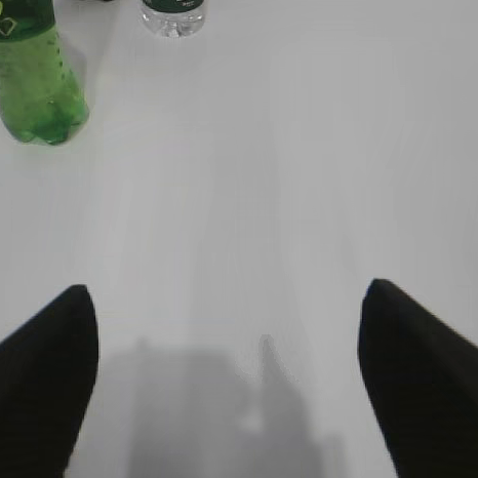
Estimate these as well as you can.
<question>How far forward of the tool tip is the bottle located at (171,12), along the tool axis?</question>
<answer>About 34.1 centimetres along the axis.</answer>
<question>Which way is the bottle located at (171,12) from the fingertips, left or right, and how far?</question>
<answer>Just about 4.2 centimetres to the left.</answer>
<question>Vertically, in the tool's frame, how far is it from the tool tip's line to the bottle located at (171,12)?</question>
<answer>Approximately 5.5 centimetres up.</answer>
